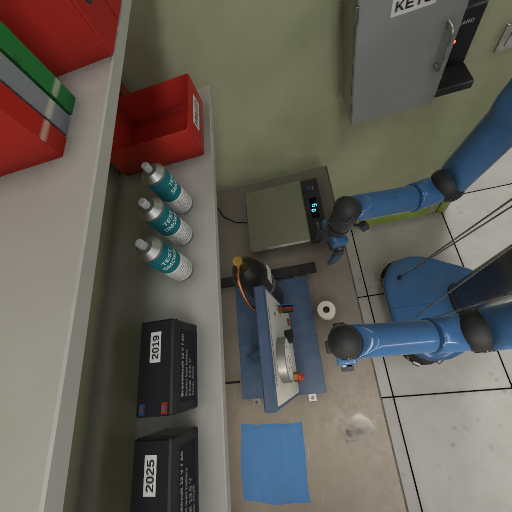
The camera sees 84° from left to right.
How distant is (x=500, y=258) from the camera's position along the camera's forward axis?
1025 millimetres

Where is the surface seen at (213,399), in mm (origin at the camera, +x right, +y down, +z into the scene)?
(-78, 263, 515)

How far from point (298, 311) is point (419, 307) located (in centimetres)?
84.1

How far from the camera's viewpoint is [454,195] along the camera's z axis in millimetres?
786

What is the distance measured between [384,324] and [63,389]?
0.607m

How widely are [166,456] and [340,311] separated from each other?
77.9cm

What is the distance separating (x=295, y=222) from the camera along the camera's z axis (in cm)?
116.8

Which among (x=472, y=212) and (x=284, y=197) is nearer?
(x=284, y=197)

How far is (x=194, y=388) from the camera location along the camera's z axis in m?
0.515

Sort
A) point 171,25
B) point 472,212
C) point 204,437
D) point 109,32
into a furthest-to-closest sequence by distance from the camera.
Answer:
point 472,212 → point 171,25 → point 204,437 → point 109,32

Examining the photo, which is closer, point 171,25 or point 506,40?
point 171,25

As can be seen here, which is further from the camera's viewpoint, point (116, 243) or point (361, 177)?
point (361, 177)

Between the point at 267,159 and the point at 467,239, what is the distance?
1453 millimetres

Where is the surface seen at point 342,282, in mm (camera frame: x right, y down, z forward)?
(333, 102, 1081)

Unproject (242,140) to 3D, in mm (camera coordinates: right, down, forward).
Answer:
(-57, -487, 1184)

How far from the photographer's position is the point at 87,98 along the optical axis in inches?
14.04

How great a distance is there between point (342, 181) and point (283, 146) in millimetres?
450

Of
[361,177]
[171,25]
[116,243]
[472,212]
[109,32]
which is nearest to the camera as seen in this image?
[109,32]

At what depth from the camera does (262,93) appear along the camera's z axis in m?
0.993

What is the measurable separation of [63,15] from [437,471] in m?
2.153

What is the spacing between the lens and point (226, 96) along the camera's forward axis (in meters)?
0.991

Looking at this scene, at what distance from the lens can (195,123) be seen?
708 mm

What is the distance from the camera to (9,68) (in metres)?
0.283
